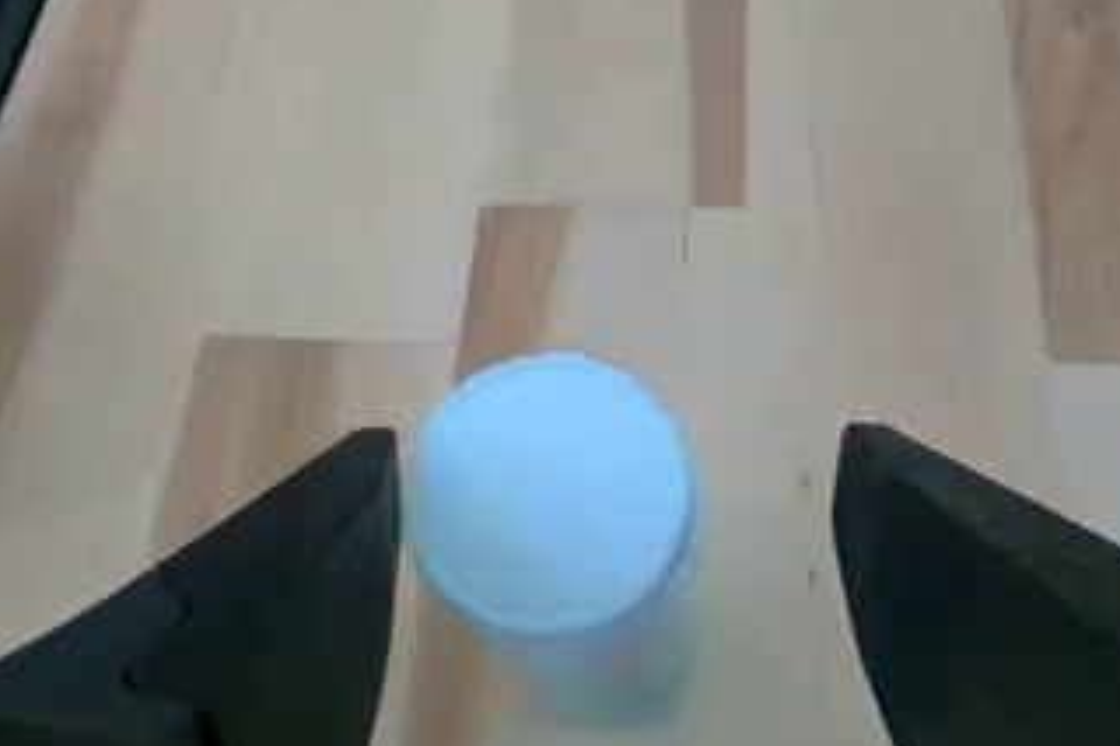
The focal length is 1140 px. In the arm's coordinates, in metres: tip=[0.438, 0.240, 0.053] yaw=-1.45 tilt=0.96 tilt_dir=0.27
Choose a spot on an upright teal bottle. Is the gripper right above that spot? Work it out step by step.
Upright teal bottle: pixel (558, 499)
Going straight down, the gripper lands at: (626, 475)
Offset right in the picture ≈ -0.006 m
Offset up in the picture ≈ -0.003 m
Picture right, in the arm's axes = (cos(yaw), sin(yaw)) = (cos(-1.45), sin(-1.45)) = (0.121, -0.993)
Picture up, in the arm's axes = (-sin(yaw), cos(yaw)) = (0.993, 0.121)
Move = offset right × picture right + offset up × picture up = -0.006 × (0.121, -0.993) + (-0.003) × (0.993, 0.121) = (-0.004, 0.006) m
New position = tip + move = (0.438, 0.240) + (-0.004, 0.006) = (0.434, 0.246) m
Length of the move = √((-0.004)² + 0.006²) = 0.007 m
Lined up (within 0.02 m)? 0.007 < 0.02, so yes
